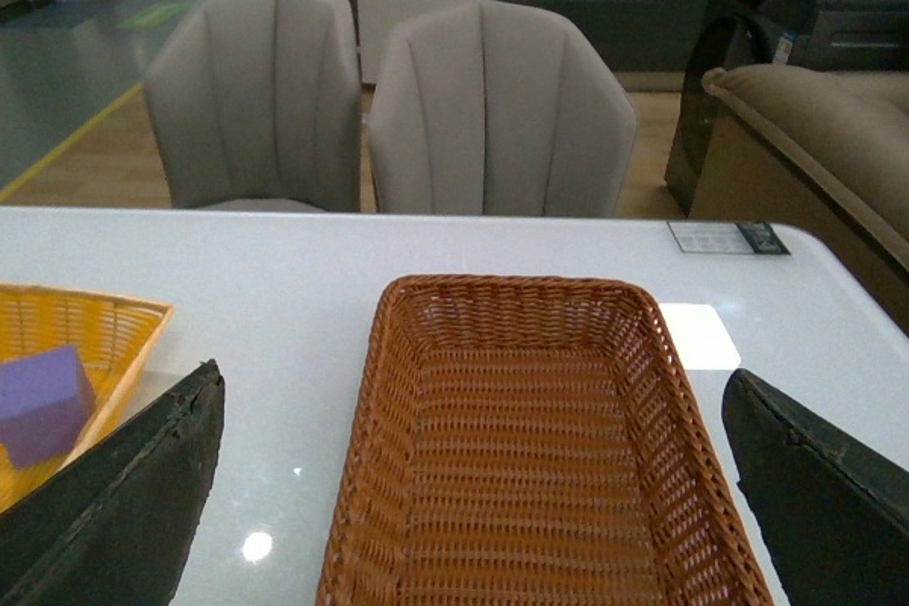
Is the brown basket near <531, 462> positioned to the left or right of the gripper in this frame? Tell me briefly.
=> Easy: right.
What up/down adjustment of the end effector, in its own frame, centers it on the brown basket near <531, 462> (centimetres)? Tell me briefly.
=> That's 31.8 cm down, gripper frame.
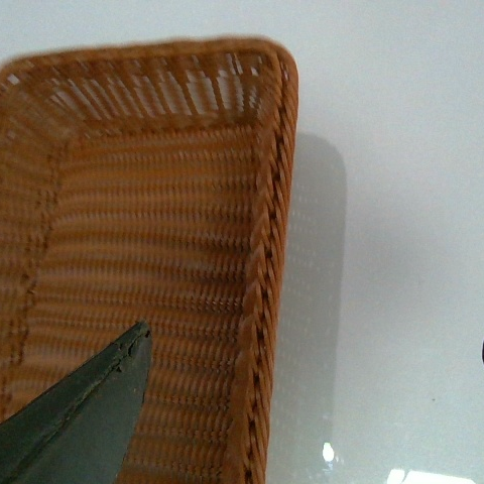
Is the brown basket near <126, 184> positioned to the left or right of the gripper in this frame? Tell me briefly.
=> Easy: left.
